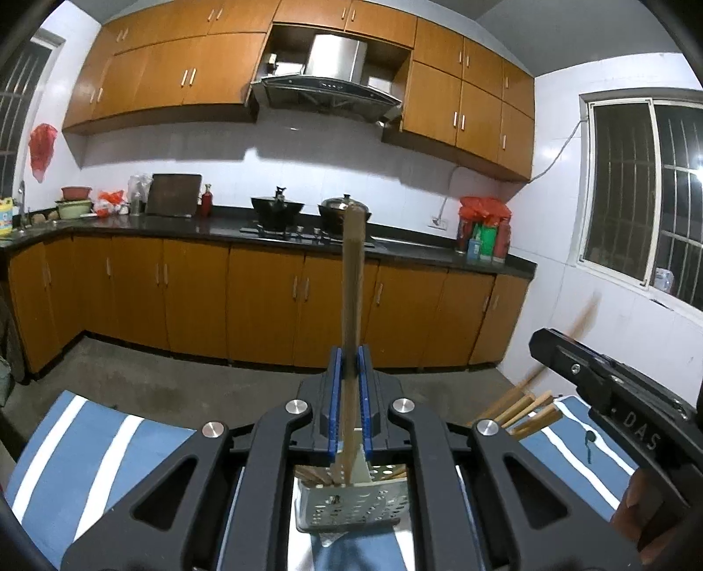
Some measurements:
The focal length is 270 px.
Along the camera's viewing axis, the surface at (392, 343) is 1.56 m out.
Seen from the camera, the surface at (436, 272) lies at a depth of 1.47 m.
The distance from the camera to the surface at (282, 63) is 1.39 m.
